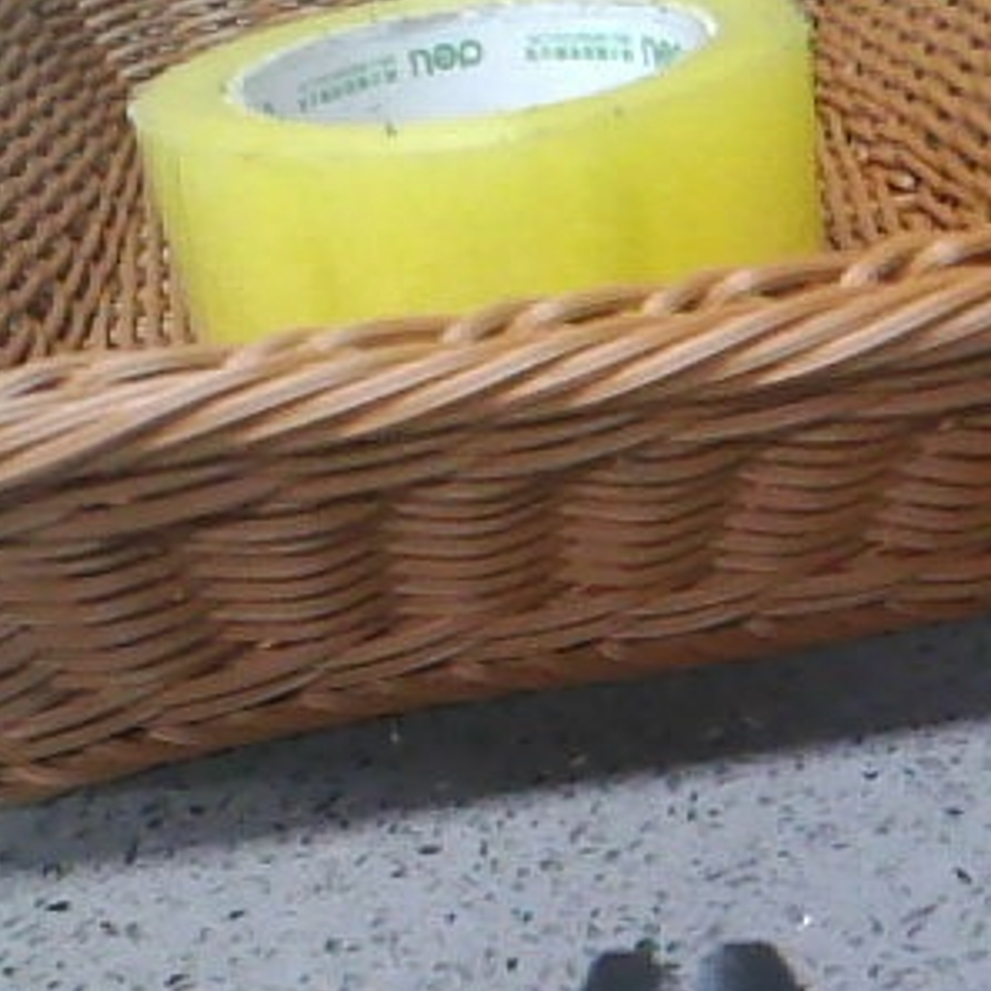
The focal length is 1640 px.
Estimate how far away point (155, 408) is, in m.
0.16
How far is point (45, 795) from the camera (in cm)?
21.9
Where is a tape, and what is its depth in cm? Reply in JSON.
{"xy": [512, 141], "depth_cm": 22.7}
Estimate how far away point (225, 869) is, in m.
0.21
